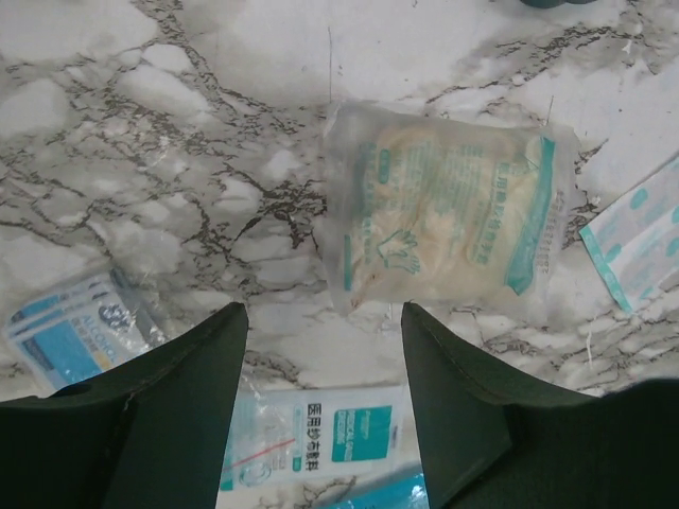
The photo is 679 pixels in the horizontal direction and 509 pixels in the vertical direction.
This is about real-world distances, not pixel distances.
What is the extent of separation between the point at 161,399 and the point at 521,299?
0.571 ft

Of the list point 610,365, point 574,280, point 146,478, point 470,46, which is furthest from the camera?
point 610,365

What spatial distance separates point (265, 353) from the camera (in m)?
0.21

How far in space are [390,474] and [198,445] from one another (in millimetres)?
178

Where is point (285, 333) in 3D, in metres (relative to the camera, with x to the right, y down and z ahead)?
(-0.029, 0.037, 0.208)

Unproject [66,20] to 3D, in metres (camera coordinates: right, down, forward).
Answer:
(-0.106, -0.092, 0.158)

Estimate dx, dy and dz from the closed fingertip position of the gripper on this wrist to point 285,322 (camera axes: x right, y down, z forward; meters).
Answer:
(-0.022, 0.013, 0.057)

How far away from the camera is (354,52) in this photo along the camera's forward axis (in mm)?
180

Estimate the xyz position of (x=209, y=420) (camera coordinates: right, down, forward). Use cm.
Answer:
(-3.4, 4.1, 10.5)

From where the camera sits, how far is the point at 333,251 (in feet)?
0.66

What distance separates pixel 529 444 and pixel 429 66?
177 mm

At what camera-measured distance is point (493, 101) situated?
197 mm

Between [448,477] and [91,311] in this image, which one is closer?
[448,477]

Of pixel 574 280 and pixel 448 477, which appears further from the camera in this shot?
pixel 574 280

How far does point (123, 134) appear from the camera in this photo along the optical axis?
17.1 centimetres

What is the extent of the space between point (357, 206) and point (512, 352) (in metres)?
0.13

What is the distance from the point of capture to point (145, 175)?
0.18 meters

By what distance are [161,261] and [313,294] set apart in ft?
0.23

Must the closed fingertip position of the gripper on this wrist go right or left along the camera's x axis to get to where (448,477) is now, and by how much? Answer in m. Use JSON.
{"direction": "right", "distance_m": 0.028}

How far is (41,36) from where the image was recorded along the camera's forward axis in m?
0.16

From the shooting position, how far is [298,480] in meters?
0.23

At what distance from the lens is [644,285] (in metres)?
0.24

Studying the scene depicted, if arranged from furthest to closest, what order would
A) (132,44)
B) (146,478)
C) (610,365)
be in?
(610,365), (132,44), (146,478)

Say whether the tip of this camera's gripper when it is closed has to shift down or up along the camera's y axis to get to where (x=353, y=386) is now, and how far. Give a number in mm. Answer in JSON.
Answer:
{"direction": "down", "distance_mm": 49}

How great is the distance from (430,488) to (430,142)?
13.6 centimetres

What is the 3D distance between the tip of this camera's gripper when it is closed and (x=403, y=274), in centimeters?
6.1
